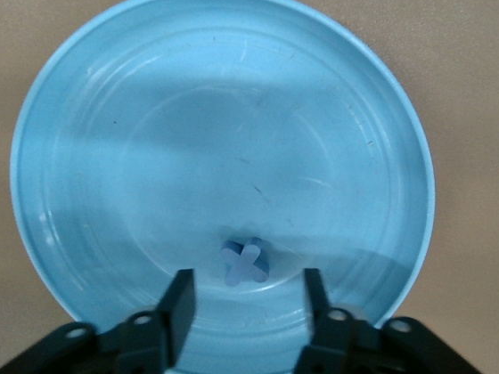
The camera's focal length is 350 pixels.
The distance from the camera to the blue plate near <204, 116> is 17.1 cm.
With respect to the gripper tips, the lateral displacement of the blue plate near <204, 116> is 2.2 cm to the left.
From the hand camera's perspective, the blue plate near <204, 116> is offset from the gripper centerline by 8.1 cm up.
